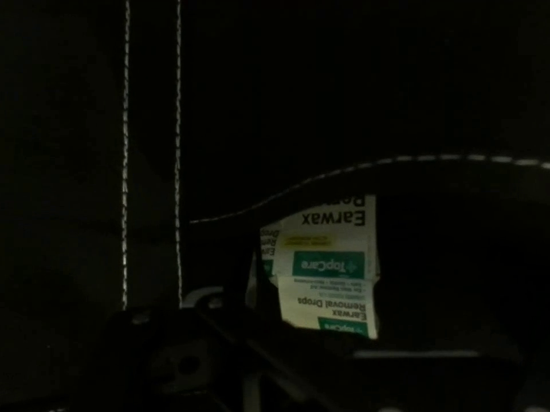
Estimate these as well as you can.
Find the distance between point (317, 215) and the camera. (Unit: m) Around 0.187 m.
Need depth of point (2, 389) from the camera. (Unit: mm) It's about 168 mm away.
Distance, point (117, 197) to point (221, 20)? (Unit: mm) Around 101 mm.
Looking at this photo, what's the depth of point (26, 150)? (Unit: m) It's 0.200 m away.
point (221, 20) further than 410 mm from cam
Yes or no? no
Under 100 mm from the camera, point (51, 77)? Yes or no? no
